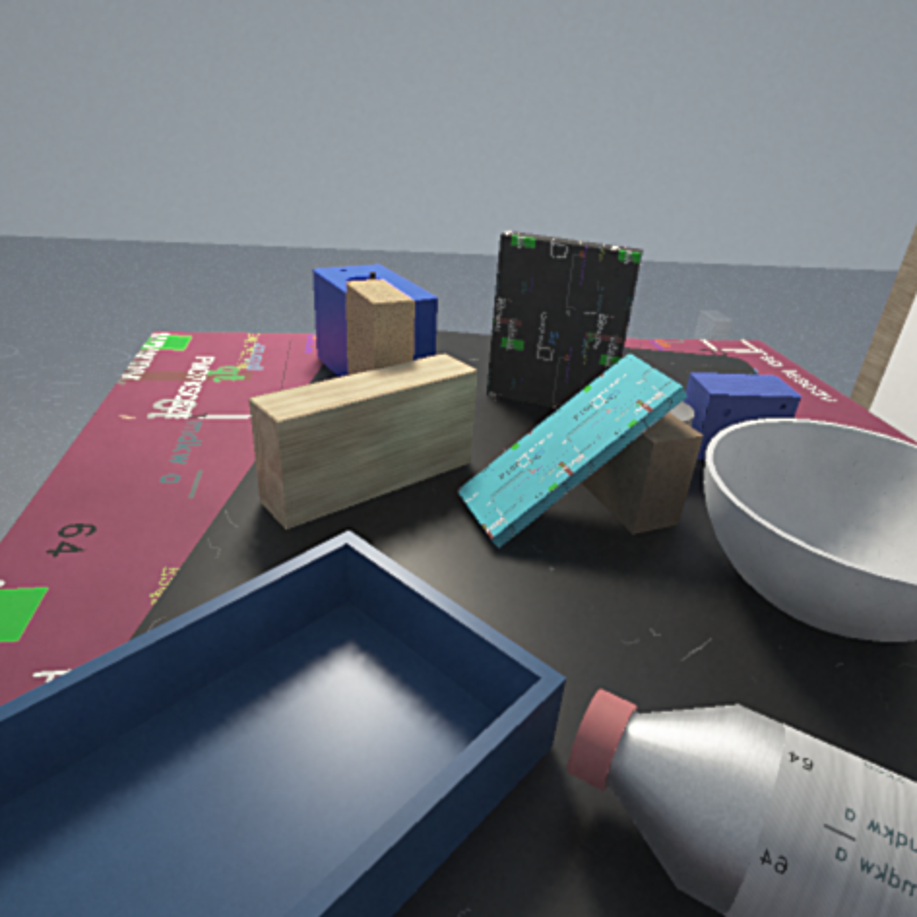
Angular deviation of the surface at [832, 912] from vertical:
24°
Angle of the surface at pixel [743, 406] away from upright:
1°
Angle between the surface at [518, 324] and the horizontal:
90°
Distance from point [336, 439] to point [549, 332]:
21 centimetres
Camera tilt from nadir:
61°
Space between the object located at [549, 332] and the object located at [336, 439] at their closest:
9 centimetres
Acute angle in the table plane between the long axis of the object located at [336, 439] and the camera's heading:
49°
